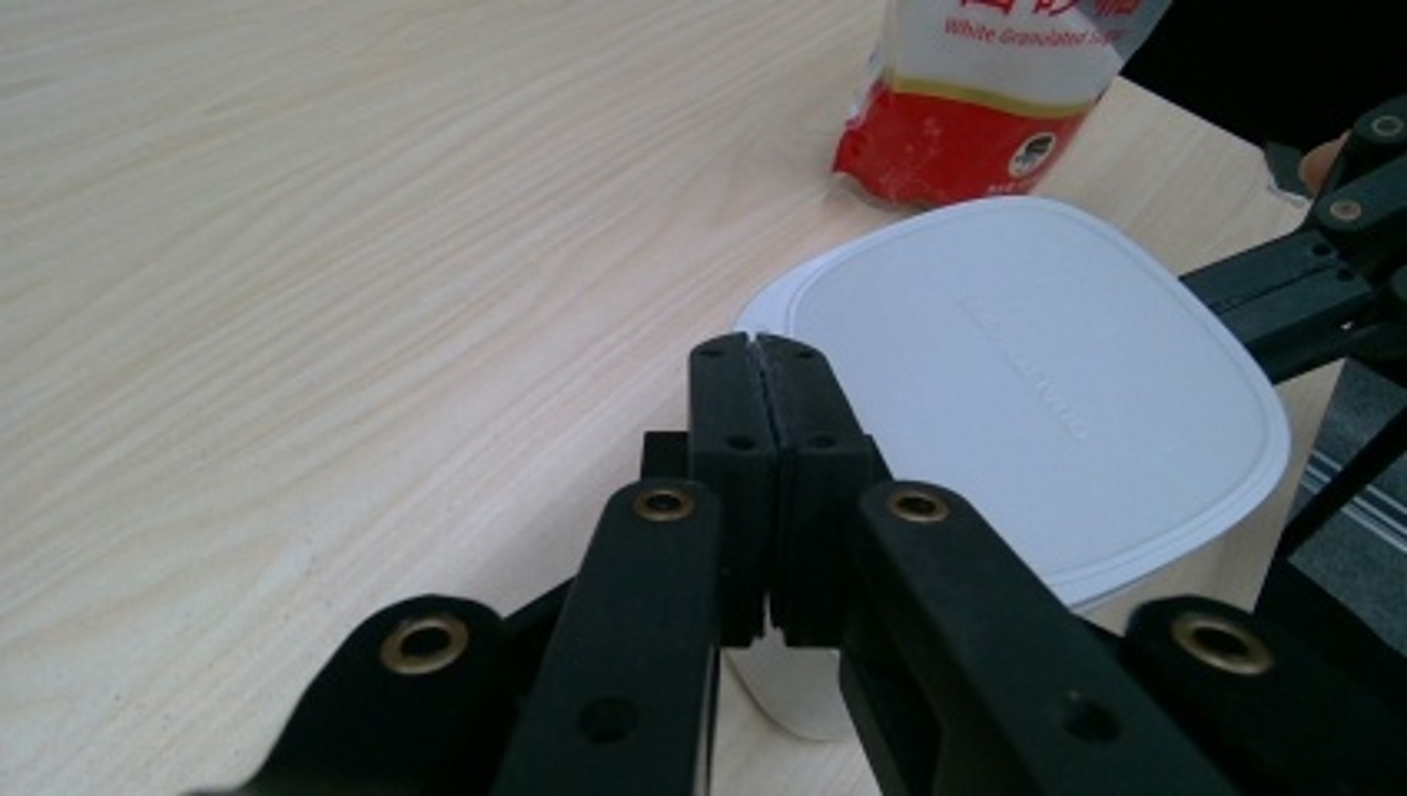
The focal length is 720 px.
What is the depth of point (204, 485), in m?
0.21
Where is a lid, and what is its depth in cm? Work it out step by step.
Location: (1056, 389)
Endpoints: (881, 232), (1211, 540)
Size in the image = √((1211 − 881)² + (540 − 232)²) = 451 px
Actual size ≈ 7.5 cm
Distance = focal length × actual size ÷ size in the image = 720 × 7.5 ÷ 451 = 12.0 cm
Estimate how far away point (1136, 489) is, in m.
0.10
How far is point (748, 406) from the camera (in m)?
0.09
